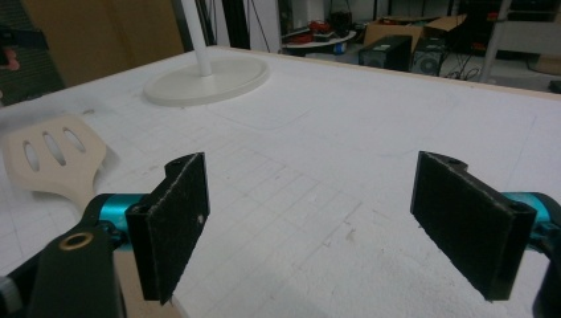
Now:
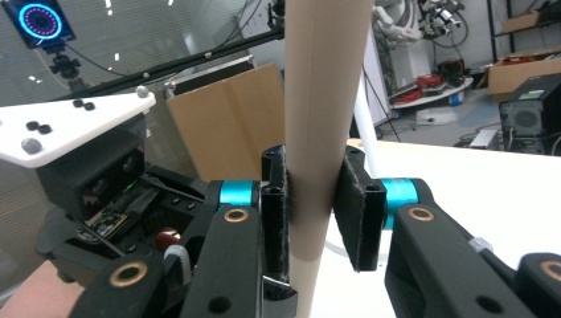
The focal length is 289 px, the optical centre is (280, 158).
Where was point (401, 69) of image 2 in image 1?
[299, 11]
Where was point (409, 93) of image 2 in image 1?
[302, 35]
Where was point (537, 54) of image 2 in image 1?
[402, 20]
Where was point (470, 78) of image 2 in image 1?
[354, 32]
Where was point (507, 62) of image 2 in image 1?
[381, 22]
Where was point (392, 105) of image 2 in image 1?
[285, 44]
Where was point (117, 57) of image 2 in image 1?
out of view
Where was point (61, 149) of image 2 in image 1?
out of view
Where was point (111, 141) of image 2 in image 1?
out of view
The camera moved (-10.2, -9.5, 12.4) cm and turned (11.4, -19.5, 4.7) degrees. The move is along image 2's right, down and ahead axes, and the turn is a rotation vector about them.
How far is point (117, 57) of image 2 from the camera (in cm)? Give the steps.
Same point in image 1: out of view, so can't triangulate
Depth by eye ≈ 225.5 cm
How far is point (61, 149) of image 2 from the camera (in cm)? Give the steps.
Same point in image 1: out of view, so can't triangulate
Depth by eye ≈ 11.9 cm
